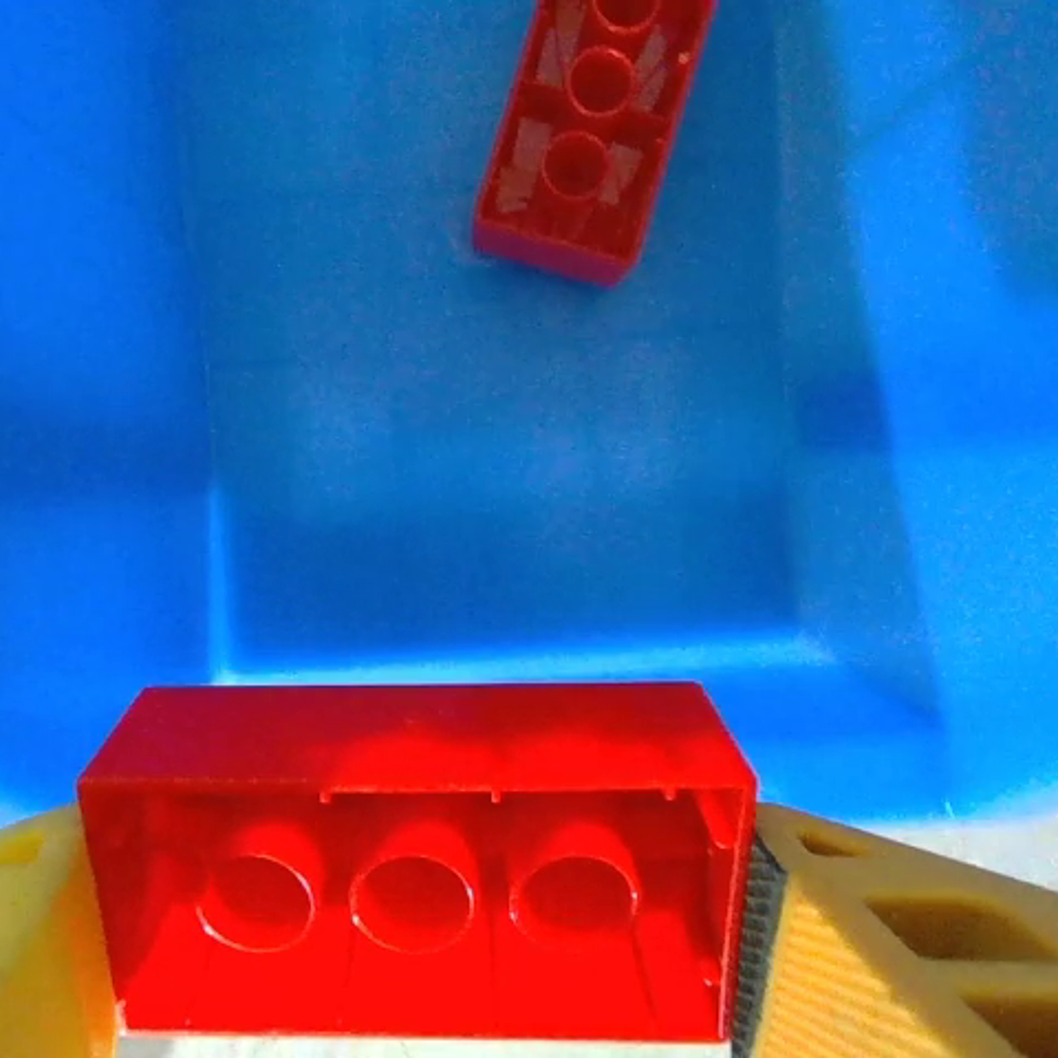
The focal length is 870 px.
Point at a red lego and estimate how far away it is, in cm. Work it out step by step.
Location: (393, 860)
Endpoints: (93, 862), (746, 862)
Span in the image = 746 - 93 = 653 px
Actual span ≈ 5.9 cm
Depth = focal length * actual span / span in the image = 870 * 5.9 / 653 = 7.9 cm
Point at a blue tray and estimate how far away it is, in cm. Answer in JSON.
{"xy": [236, 463], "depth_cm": 19.0}
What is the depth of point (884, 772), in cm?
13.6
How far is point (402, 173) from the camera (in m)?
0.186
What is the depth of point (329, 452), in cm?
19.0
